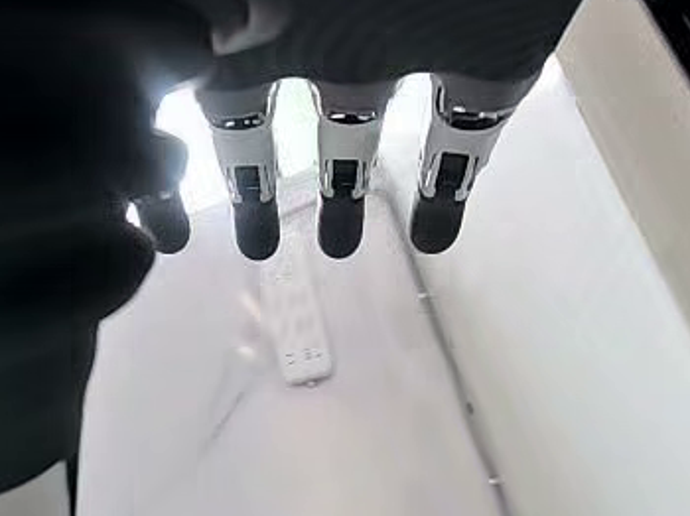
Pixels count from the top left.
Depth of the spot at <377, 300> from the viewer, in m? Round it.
0.85 m
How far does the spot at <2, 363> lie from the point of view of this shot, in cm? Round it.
6 cm
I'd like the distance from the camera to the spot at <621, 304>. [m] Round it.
0.34 m
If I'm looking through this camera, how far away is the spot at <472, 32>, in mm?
95 mm
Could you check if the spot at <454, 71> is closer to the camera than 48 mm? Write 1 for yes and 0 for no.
0
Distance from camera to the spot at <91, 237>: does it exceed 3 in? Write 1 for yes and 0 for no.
0
